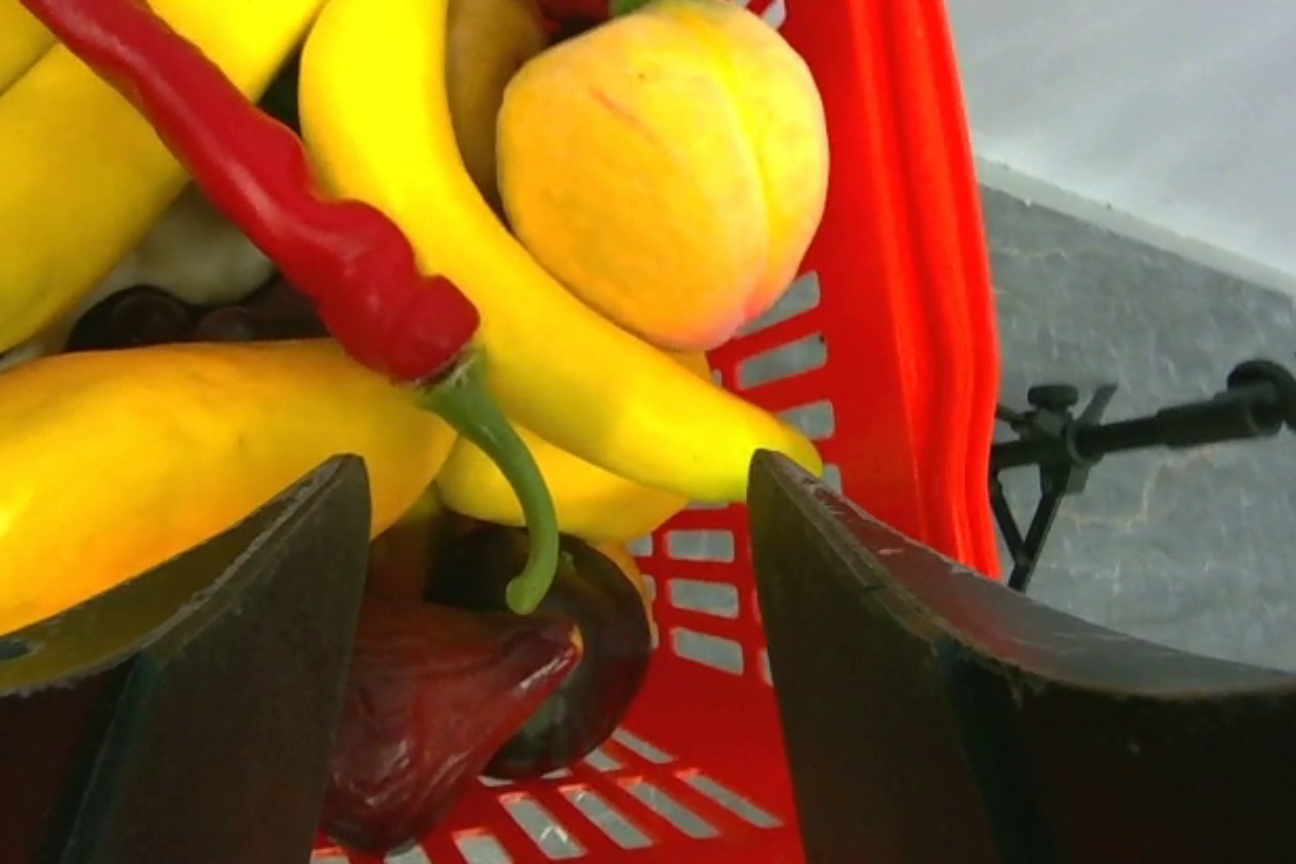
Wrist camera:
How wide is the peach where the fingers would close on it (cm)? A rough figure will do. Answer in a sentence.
It measures about 8 centimetres.
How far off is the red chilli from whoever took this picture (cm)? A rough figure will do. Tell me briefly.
About 16 centimetres from the camera.
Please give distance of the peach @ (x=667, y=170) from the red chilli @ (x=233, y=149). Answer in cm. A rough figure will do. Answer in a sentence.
The distance is about 8 centimetres.
